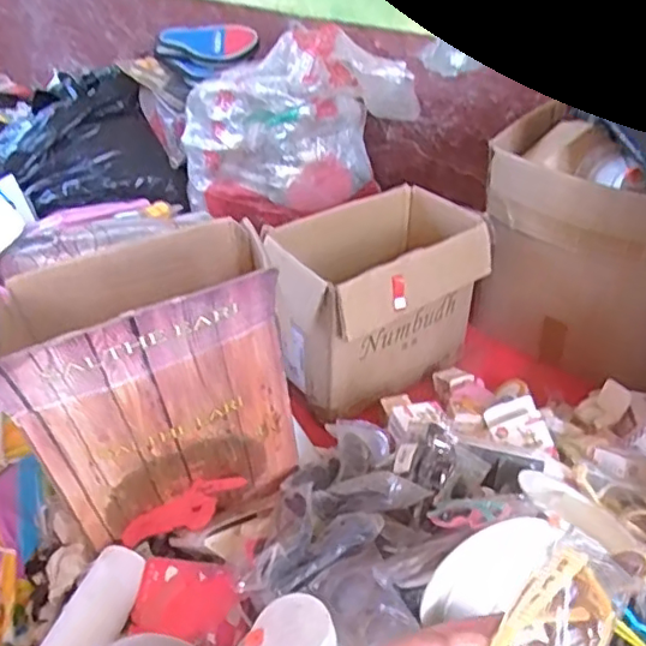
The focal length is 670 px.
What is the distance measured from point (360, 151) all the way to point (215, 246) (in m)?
0.722

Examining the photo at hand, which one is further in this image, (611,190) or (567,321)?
(567,321)

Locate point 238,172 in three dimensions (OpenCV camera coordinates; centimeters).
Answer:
(-18.2, -32.4, 143.5)

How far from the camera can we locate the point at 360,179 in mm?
1523

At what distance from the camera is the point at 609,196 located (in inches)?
43.19

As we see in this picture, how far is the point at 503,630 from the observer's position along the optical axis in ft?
0.998

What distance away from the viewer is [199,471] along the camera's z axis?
34.60 inches

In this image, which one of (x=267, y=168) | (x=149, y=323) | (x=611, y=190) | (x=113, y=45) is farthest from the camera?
(x=113, y=45)

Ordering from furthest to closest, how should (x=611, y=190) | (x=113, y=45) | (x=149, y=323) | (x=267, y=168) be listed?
(x=113, y=45) > (x=267, y=168) > (x=611, y=190) > (x=149, y=323)

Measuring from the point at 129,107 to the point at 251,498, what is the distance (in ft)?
3.765

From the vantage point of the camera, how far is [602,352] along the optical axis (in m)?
1.278

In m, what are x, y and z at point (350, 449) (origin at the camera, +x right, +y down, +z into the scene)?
(0.041, 0.193, 1.016)

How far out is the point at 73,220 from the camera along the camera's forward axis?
126.1 cm

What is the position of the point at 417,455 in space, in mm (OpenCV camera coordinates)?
(129, 181, 912)

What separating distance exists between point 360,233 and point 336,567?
70.0 centimetres

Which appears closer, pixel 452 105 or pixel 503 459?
pixel 503 459

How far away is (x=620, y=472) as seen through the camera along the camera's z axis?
97.7 centimetres

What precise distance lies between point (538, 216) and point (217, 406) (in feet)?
2.345

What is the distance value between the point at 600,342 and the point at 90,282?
0.927 m

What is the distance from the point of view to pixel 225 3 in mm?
1932

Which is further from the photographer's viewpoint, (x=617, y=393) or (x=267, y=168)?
(x=267, y=168)

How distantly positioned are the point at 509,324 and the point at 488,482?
0.544m

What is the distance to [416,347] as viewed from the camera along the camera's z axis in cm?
126.2
